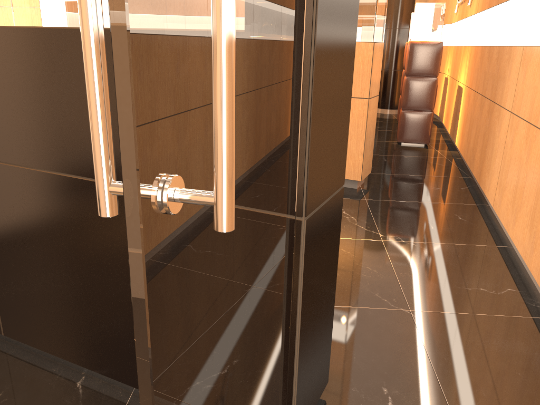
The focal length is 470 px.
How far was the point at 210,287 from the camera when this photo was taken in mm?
712

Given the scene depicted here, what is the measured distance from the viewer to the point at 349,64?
1.52 metres

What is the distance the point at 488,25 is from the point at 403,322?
415 cm

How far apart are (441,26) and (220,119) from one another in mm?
6914

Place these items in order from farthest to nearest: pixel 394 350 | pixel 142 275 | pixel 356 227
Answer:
pixel 356 227 → pixel 394 350 → pixel 142 275

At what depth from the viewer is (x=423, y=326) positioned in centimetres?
252

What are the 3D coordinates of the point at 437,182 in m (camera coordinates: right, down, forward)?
(1.86, -0.22, 5.19)

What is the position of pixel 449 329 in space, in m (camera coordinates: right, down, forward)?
(0.96, 0.68, 2.49)

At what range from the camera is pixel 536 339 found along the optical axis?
243cm

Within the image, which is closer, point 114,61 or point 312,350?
point 114,61

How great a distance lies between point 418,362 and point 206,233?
6.20ft

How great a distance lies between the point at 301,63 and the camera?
1214mm

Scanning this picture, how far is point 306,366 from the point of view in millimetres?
1639

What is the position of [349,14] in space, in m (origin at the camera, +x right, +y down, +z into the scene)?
(0.24, -0.58, 1.44)

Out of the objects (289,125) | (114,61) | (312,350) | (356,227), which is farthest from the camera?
(356,227)

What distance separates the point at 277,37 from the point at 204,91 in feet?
1.31

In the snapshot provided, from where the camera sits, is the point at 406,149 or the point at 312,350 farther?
the point at 406,149

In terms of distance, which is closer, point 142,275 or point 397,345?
point 142,275

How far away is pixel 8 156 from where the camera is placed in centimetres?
186

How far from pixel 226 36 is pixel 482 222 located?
4044mm

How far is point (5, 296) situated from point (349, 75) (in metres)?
1.81

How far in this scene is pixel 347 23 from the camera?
144 cm

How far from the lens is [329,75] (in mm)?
1360
